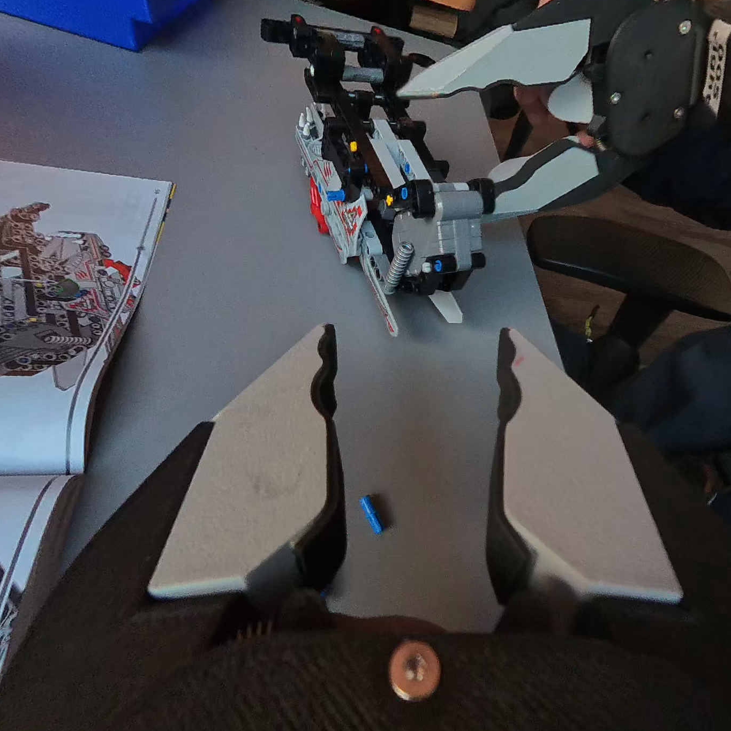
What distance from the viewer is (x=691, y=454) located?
0.239 metres

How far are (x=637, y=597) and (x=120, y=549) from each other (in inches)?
3.05

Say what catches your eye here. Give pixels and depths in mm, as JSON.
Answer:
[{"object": "grey table", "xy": [194, 122], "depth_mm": 335}, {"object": "blue pin", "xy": [371, 514], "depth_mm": 181}, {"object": "model", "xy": [377, 172], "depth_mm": 212}, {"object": "black chair", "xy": [628, 267], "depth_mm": 394}]

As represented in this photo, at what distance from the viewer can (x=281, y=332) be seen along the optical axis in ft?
0.773

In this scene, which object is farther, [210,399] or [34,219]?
[34,219]

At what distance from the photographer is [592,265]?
38.8 cm

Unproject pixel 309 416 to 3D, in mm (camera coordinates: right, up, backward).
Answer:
(-11, -11, -95)

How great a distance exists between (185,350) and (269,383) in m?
0.130

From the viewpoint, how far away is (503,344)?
12.0cm

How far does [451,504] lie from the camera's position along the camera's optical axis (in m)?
0.194

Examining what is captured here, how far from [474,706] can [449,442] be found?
0.558 ft

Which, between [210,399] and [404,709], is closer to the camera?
[404,709]

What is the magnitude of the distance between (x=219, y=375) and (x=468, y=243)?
13.1 centimetres

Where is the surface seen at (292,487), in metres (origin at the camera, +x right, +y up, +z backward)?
(-0.012, -0.022, -0.079)

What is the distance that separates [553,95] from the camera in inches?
9.76

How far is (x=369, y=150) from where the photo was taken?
0.218 m

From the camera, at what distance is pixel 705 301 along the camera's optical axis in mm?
386
